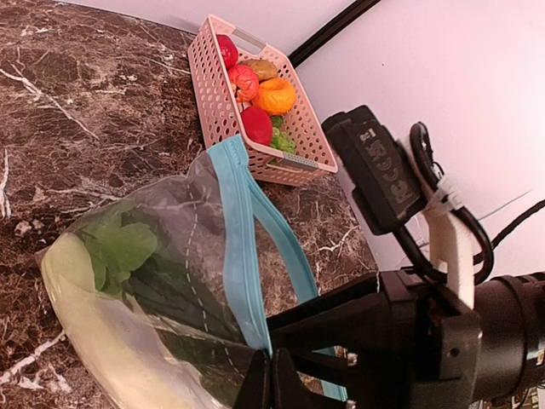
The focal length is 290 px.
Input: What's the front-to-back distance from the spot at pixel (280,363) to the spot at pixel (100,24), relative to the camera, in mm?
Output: 270
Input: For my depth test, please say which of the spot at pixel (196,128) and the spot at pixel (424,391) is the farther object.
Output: spot at pixel (196,128)
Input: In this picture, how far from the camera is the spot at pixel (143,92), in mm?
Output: 359
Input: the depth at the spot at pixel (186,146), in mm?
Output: 374
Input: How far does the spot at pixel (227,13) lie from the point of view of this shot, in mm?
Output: 532
